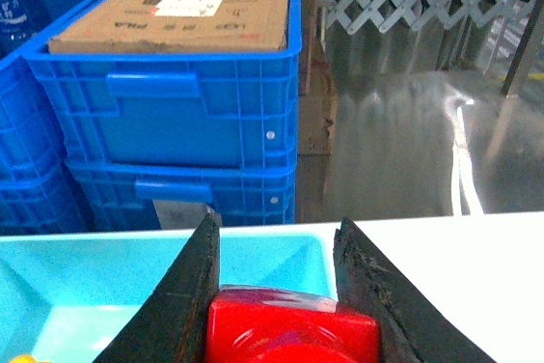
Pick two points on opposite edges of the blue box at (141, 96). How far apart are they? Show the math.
True size ≈ 30.1 cm
Edges: (56, 113), (297, 66)
Apparent size = √((297 - 56)² + (113 - 66)²) = 246 px
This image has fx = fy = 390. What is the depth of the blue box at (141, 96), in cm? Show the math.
Depth = focal length · true size / apparent size = 390 · 30.1 / 246 = 47.7 cm
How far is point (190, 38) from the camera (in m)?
0.486
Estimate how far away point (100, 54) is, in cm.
42.9
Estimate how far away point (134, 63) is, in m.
0.426
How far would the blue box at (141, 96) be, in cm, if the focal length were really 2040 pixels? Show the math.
Depth = focal length · true size / apparent size = 2040 · 30.1 / 246 = 249.6 cm
